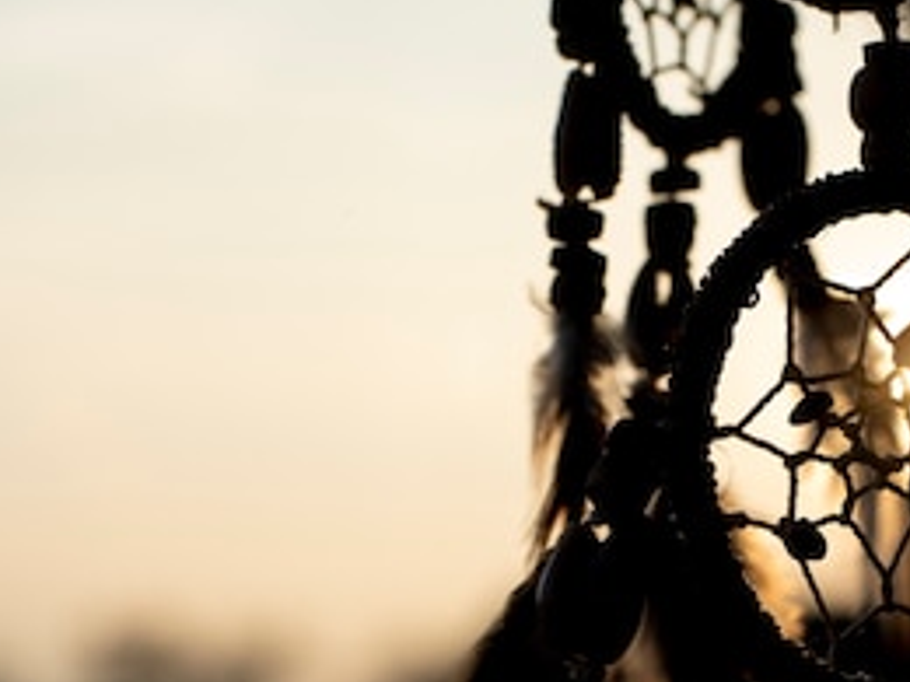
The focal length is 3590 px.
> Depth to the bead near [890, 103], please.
526 millimetres
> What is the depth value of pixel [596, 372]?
627 millimetres
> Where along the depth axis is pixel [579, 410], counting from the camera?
622 millimetres
